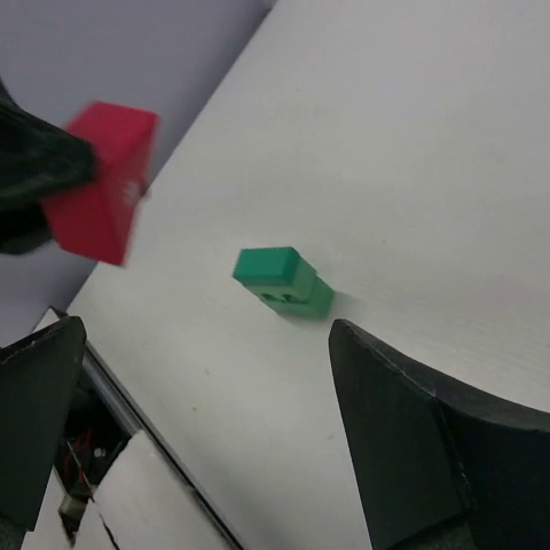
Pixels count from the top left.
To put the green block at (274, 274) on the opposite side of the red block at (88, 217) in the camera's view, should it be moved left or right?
left
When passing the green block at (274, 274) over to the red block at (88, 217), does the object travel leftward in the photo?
yes
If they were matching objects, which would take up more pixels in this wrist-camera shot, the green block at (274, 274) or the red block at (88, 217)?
the red block
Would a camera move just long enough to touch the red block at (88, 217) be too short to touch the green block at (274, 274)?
yes
